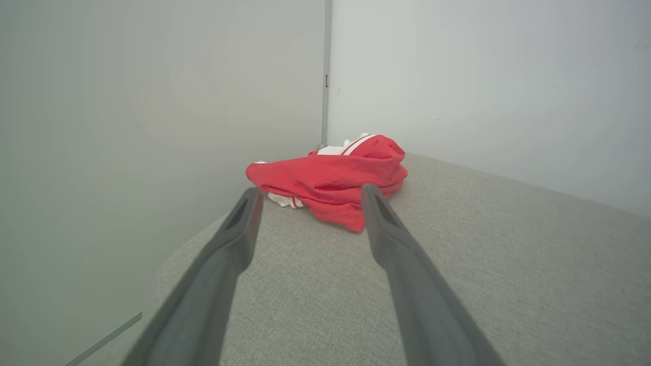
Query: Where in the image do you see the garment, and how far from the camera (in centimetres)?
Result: (330,180), 31.5 centimeters
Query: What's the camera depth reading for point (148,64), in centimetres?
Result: 38.4 centimeters
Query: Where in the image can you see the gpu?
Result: I can't tell, because I don't see any gpu.
